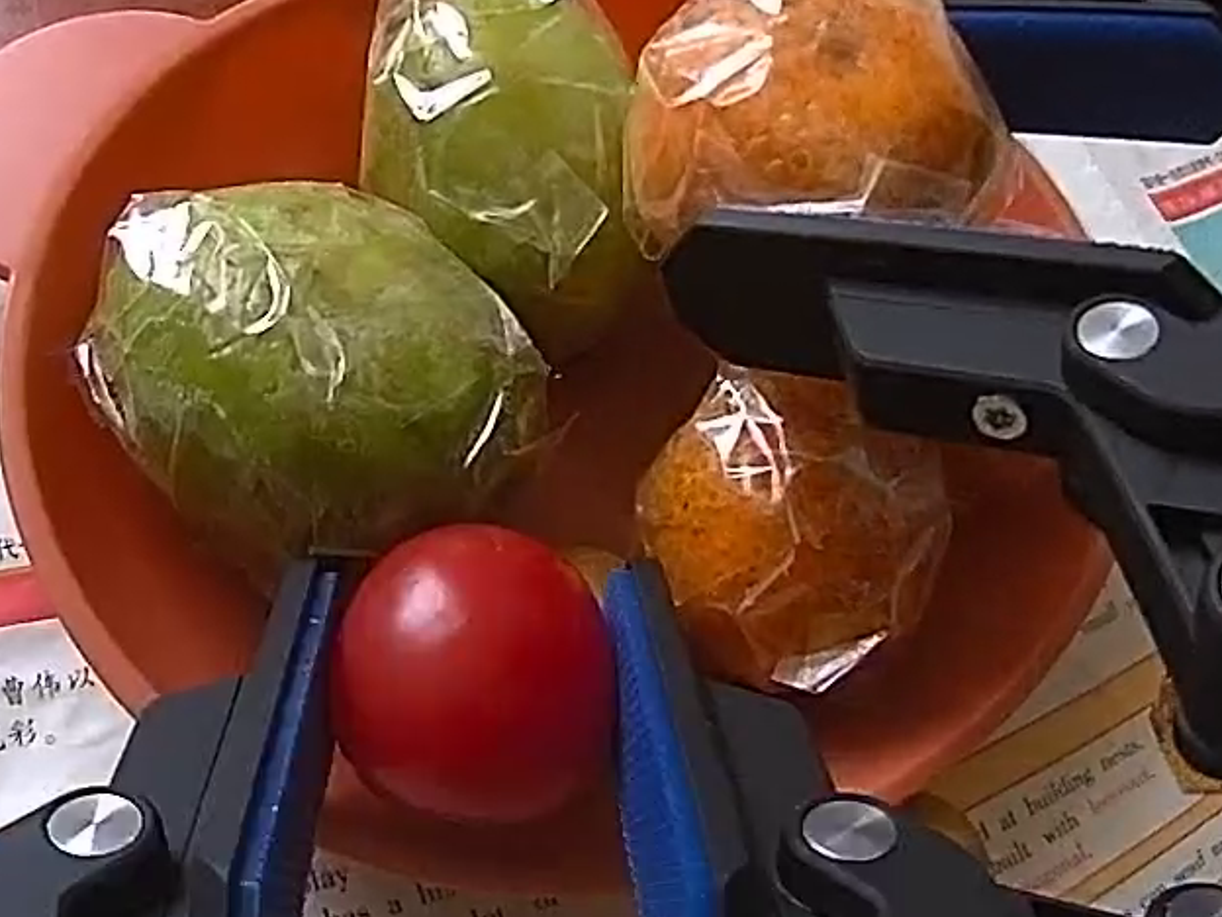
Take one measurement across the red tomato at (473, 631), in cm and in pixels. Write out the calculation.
Real size ≈ 2.8 cm
Endpoints: (473, 524), (473, 821)
Size in pixels = 821 − 524 = 297 px
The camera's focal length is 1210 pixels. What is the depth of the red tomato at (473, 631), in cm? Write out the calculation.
Distance = focal length × real size / size in pixels = 1210 × 2.8 / 297 = 11.4 cm
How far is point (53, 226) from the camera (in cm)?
13.7
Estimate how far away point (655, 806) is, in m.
0.088
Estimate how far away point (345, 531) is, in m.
0.121
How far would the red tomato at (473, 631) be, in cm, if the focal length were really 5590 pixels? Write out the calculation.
Distance = focal length × real size / size in pixels = 5590 × 2.8 / 297 = 52.7 cm
